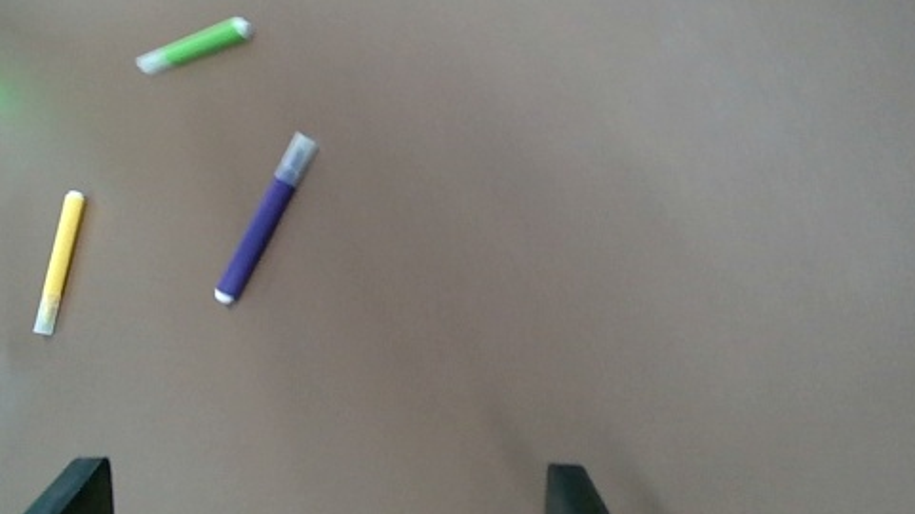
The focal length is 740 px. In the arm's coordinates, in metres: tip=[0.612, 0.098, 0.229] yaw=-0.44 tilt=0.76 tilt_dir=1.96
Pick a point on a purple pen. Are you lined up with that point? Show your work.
Purple pen: at (301, 147)
Spot straight below the gripper: (642, 482)
Gap right in the picture ~ -0.208 m
Gap up in the picture ~ 0.229 m
Picture right, in the arm's axes = (cos(yaw), sin(yaw)) = (cos(-0.44), sin(-0.44)) = (0.905, -0.426)
Picture up, in the arm's axes = (-sin(yaw), cos(yaw)) = (0.426, 0.905)
Move = gap right * picture right + gap up * picture up = -0.208 * (0.905, -0.426) + 0.229 * (0.426, 0.905) = (-0.091, 0.296) m
Target = tip + move = (0.612, 0.098) + (-0.091, 0.296) = (0.521, 0.394) m
Length of the move = sqrt((-0.091)**2 + 0.296**2) = 0.310 m
Lined up (within 0.02 m)? 0.310 >= 0.02, so no
